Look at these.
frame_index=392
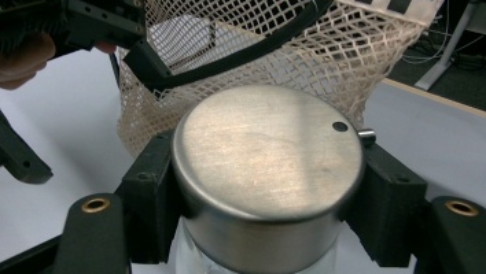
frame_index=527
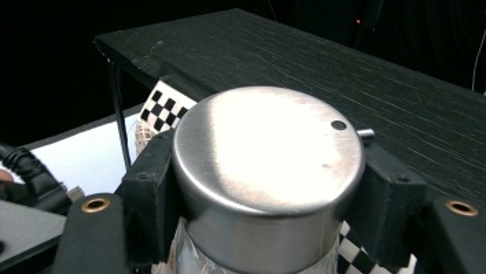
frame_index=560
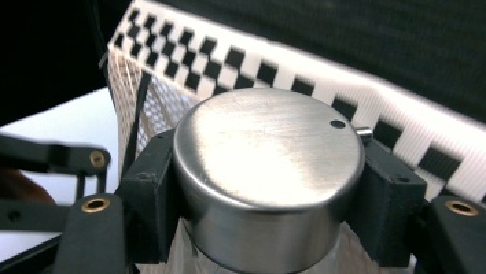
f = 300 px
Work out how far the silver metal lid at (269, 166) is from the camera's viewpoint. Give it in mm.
69
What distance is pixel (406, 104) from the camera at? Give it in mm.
89
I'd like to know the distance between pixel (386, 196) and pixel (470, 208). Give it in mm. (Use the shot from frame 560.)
19
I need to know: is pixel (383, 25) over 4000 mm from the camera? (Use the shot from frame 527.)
no
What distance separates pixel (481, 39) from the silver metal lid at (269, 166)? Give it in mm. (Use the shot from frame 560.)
126
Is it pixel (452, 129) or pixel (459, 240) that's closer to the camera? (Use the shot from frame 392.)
pixel (459, 240)
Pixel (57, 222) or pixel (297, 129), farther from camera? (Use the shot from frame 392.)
pixel (57, 222)
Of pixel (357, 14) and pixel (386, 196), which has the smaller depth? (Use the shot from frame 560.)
pixel (386, 196)
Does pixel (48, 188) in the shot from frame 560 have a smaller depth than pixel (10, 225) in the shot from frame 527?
no
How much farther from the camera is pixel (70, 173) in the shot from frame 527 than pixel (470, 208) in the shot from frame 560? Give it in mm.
352
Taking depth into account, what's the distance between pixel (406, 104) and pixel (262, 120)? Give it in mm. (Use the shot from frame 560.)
44
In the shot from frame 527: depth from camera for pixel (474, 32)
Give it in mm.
1703
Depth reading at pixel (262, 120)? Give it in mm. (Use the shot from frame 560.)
81
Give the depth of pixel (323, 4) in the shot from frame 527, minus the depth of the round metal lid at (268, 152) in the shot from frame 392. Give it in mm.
1632
